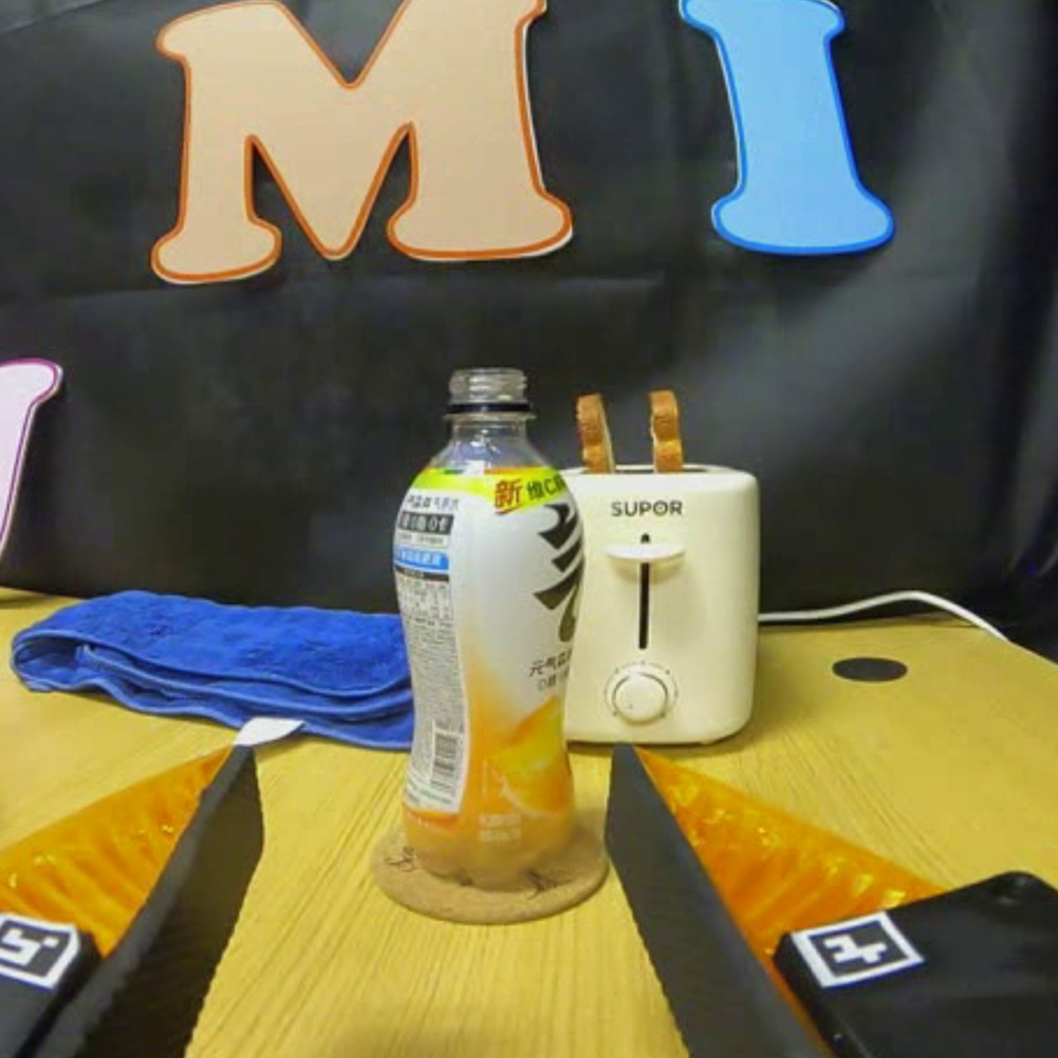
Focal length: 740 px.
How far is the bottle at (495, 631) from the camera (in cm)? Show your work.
Real size ≈ 4.5 cm
Endpoints: (405, 631), (575, 631)
Size in pixels = 575 - 405 = 170 px
Depth = focal length · real size / size in pixels = 740 · 4.5 / 170 = 19.6 cm
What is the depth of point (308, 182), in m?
0.536
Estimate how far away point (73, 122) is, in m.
0.582
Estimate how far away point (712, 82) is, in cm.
49.6
